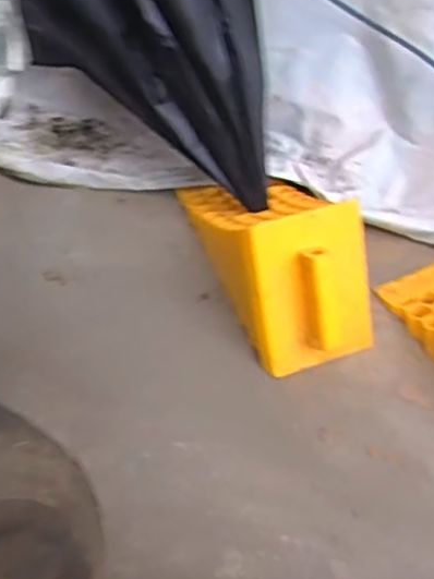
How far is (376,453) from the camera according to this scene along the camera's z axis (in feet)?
3.073

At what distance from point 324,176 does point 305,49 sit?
9.21 inches

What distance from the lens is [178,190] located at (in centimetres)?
124.9

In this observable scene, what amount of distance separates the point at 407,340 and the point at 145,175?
0.585 m

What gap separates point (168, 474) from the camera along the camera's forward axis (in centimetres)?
89.4

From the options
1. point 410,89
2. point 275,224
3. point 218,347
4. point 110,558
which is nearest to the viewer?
point 110,558

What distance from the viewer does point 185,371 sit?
3.235ft

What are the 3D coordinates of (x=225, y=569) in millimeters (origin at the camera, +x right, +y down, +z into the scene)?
(11, 359, 820)

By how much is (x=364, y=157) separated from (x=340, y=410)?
1.660 feet

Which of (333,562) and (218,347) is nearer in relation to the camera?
(333,562)

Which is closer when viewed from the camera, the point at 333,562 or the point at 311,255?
the point at 333,562

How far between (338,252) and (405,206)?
0.358 m

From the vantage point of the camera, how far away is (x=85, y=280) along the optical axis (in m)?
1.101

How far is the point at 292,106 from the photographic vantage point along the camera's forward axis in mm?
1270

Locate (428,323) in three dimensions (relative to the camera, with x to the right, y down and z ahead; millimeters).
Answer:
(333, 54, 1013)

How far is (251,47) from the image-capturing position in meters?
1.014

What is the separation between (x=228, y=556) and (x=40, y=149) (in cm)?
88.3

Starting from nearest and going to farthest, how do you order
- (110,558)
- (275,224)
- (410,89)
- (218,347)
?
(110,558) → (275,224) → (218,347) → (410,89)

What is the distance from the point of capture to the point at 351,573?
0.818 metres

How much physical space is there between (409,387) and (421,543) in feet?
0.789

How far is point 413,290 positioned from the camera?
111.8cm

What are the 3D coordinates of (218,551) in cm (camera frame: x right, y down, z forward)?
(0.2, 34.1, 83.6)

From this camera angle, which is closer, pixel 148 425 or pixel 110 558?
pixel 110 558
